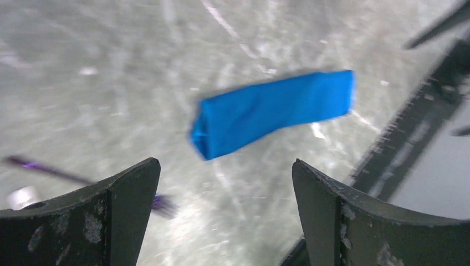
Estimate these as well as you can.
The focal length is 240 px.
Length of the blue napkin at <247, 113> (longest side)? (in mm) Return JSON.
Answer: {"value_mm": 279}
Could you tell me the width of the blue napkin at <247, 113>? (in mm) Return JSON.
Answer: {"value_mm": 72}
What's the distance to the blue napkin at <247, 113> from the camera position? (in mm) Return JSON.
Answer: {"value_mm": 352}
